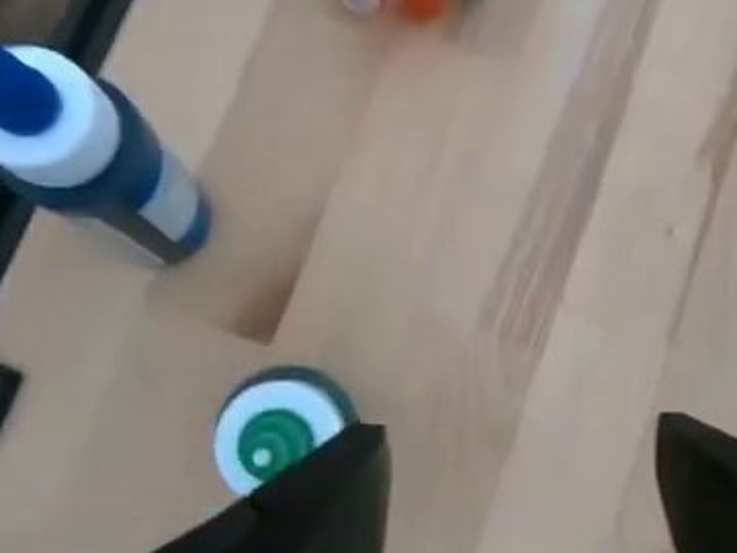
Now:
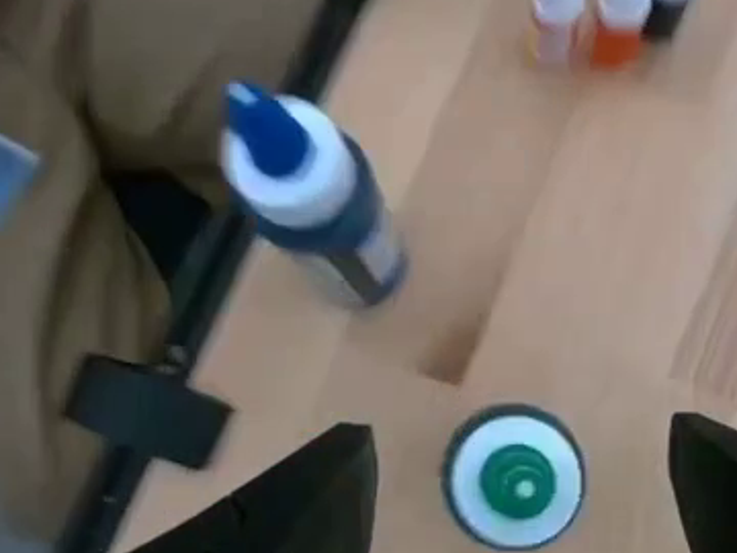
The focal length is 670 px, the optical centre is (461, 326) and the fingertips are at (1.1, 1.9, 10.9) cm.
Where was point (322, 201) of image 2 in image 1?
[78, 161]
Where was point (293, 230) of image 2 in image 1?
[52, 191]
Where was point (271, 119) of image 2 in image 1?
[2, 72]
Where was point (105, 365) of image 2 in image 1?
out of view
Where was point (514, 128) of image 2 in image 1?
[326, 77]
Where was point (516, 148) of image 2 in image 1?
[328, 97]
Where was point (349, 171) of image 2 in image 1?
[111, 127]
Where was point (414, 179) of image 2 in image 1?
[221, 128]
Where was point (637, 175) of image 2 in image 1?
[448, 130]
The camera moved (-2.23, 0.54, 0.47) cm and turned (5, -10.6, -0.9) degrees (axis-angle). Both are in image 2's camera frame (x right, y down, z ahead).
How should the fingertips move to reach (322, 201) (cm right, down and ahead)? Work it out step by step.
In image 1: (78, 161)
Lens distortion: small
Without the rotation = (78, 161) rotated by (-5, 10.6, 0.9) degrees = (235, 228)
Disparity in x = 235 - 322 = -87 px
Pixels from centre = 235 - 461 = -226 px
Depth = (focal length · move right - pixels from centre · move ahead) / disparity = (670 · (-2.23) - (-226) · 0.47) / (-87) = (-1494.1 - (-106.22)) / (-87) = -1387.88 / (-87) = 16.0 cm
Right of the camera = (x - centre x) · depth / focal length = (322 - 461) · 16.0 / 670 = -3.3 cm
Down from the camera = (y - centre y) · depth / focal length = (201 - 326) · 16.0 / 670 = -3.0 cm
From the fingertips = (right, down, depth) - fingertips = (-3.3, -3.0, 16.0) - (1.1, 1.9, 10.9) = (-4.4, -4.9, 5.1) cm
Is that point where the fingertips would close? no
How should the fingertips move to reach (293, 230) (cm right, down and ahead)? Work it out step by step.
In image 1: (52, 191)
Lens distortion: small
Without the rotation = (52, 191) rotated by (-5, 10.6, 0.9) degrees = (212, 255)
Disparity in x = 212 - 293 = -81 px
Pixels from centre = 212 - 461 = -249 px
Depth = (focal length · move right - pixels from centre · move ahead) / disparity = (670 · (-2.23) - (-249) · 0.47) / (-81) = (-1494.1 - (-117.03)) / (-81) = -1377.07 / (-81) = 17.0 cm
Right of the camera = (x - centre x) · depth / focal length = (293 - 461) · 17.0 / 670 = -4.3 cm
Down from the camera = (y - centre y) · depth / focal length = (230 - 326) · 17.0 / 670 = -2.4 cm
From the fingertips = (right, down, depth) - fingertips = (-4.3, -2.4, 17.0) - (1.1, 1.9, 10.9) = (-5.4, -4.3, 6.1) cm
Is that point where the fingertips would close? no
